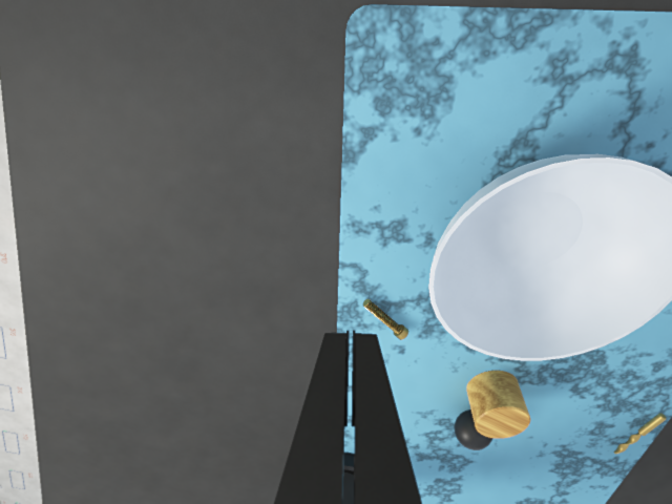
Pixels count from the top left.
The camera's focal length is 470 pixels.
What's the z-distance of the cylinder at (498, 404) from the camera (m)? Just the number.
0.427
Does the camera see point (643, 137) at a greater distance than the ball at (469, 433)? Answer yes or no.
no
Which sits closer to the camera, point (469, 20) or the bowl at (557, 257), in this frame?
point (469, 20)
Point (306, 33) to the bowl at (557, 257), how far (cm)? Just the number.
25.2
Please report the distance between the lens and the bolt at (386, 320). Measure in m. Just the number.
0.408
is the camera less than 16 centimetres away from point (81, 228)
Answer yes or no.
no
